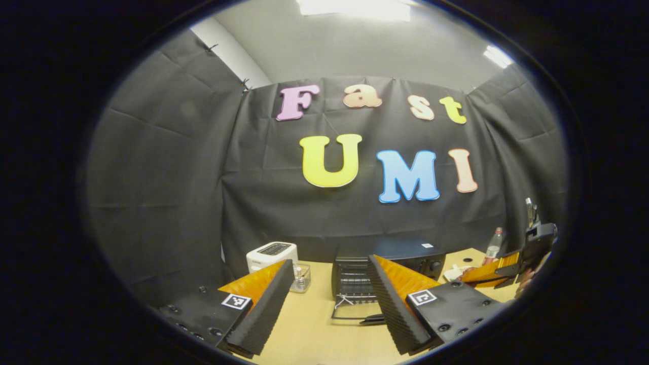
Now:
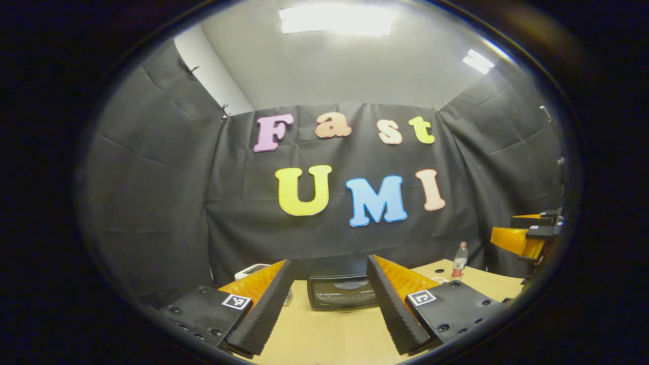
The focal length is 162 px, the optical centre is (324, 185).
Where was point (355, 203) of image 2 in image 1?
[386, 177]
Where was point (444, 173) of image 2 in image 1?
[477, 155]
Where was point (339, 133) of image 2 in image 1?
[369, 103]
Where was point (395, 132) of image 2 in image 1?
[427, 108]
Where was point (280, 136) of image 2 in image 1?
[305, 105]
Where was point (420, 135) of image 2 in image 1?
[452, 114]
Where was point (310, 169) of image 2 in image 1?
[338, 137]
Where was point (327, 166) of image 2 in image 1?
[357, 135]
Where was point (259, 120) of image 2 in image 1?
[283, 91]
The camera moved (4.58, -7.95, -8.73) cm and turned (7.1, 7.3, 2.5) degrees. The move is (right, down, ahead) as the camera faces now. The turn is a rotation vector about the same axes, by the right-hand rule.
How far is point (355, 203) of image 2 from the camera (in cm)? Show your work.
Same point in image 1: (386, 177)
Lens distortion: small
Corrected for the turn = (386, 177) rotated by (-7.1, -7.3, -2.5) degrees = (363, 195)
Disparity in x = 363 - 355 = 8 px, too small to triangulate
Depth by eye ≈ 95.5 cm
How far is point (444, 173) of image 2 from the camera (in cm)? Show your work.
Same point in image 1: (477, 155)
Lens distortion: too large to triangulate
Depth by eye ≈ 98.0 cm
